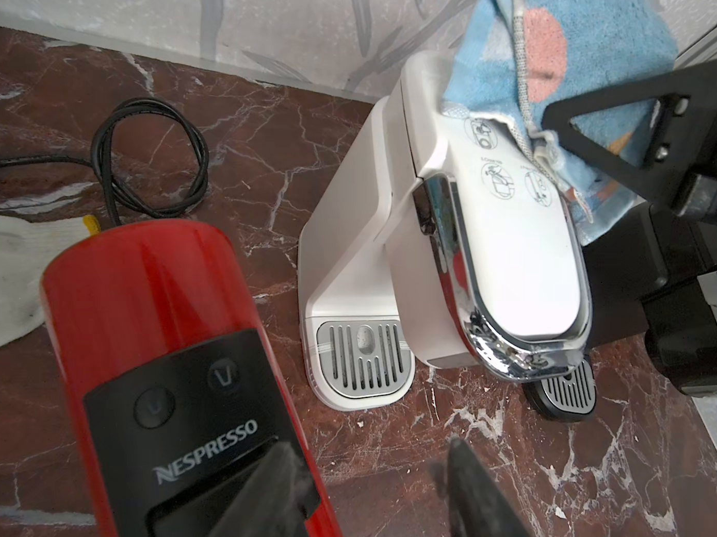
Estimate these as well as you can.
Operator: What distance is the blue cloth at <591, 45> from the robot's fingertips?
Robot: 22.5 cm
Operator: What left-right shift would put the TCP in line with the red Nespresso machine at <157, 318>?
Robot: left 8.1 cm
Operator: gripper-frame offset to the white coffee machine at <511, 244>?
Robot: right 7.3 cm, up 1.4 cm and forward 10.4 cm
